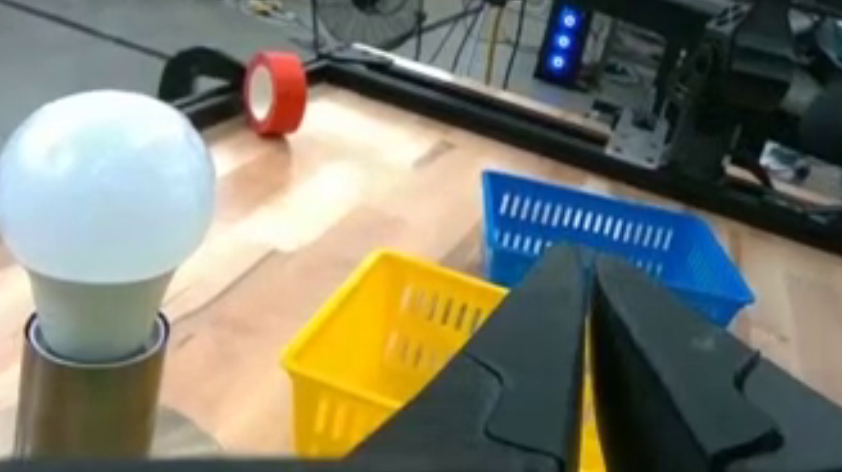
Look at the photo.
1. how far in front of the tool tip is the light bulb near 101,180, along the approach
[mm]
approx. 96 mm
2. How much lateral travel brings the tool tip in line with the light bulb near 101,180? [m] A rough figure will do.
left: 0.11 m
